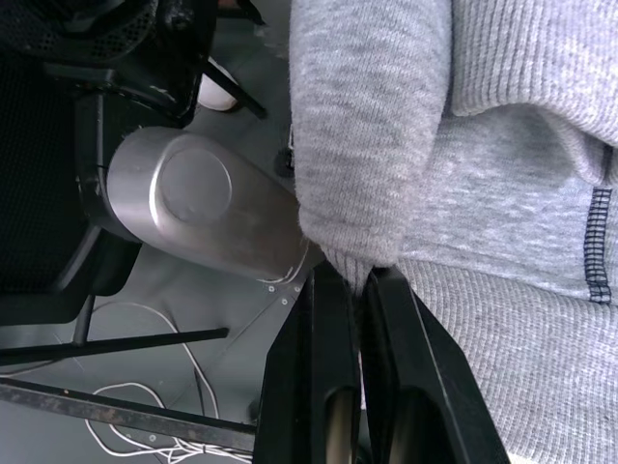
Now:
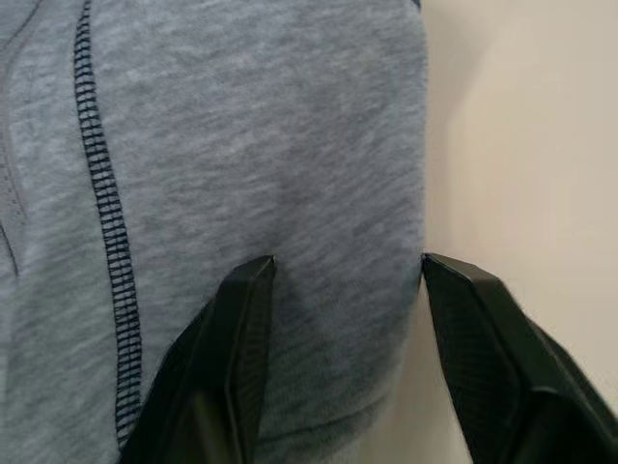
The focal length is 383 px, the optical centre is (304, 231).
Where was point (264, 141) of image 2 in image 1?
out of view
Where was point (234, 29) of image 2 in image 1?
out of view
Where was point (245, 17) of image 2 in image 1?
out of view
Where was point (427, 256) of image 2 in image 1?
on the gripper
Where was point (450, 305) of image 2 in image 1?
on the gripper
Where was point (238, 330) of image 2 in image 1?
on the gripper
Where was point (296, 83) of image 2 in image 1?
out of view
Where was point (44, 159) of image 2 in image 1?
out of view
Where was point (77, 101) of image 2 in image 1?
out of view
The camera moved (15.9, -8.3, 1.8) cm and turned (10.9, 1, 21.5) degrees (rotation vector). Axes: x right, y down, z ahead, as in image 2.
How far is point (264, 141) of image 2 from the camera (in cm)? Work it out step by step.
Same point in image 1: out of view, so can't triangulate
Depth by eye ≈ 9.3 cm
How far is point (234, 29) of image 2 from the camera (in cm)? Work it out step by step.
Same point in image 1: out of view, so can't triangulate
Depth by eye ≈ 9.3 cm
